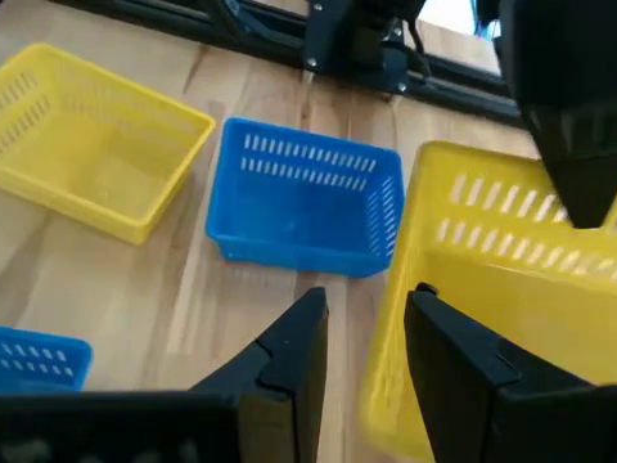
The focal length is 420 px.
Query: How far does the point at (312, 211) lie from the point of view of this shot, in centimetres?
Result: 38.8 centimetres
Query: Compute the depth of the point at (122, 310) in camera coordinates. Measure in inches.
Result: 11.9 inches
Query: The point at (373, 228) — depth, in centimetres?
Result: 38.1 centimetres
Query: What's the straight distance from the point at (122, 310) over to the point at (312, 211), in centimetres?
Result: 17.8 centimetres
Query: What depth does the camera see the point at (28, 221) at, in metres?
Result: 0.317 metres
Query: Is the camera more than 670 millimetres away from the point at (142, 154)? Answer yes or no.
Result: no
